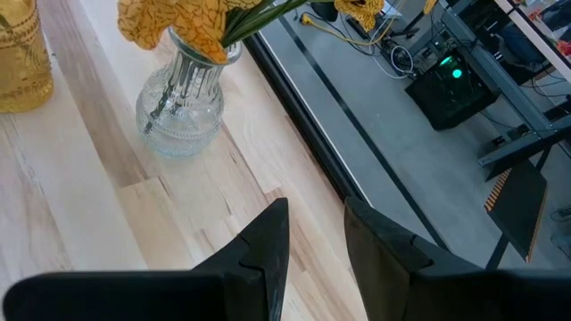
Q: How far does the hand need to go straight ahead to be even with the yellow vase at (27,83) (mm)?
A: 121 mm
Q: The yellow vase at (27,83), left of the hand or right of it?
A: left
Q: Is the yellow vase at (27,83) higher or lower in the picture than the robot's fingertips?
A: higher
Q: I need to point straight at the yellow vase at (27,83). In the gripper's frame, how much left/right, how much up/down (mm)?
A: left: 204 mm; up: 37 mm
